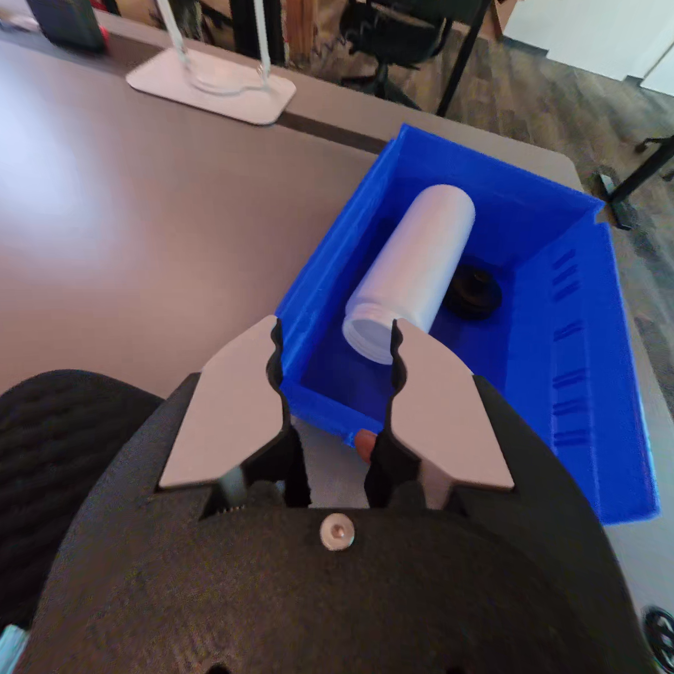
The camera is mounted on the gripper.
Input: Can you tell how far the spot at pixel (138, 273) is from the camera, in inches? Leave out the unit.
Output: 11
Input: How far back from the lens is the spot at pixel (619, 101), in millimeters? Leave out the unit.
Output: 2860
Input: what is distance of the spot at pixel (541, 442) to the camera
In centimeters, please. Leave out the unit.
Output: 7
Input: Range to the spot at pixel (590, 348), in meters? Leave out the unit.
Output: 0.21
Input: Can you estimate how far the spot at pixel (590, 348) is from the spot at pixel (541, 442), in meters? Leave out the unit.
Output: 0.20
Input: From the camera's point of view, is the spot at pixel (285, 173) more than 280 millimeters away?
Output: Yes
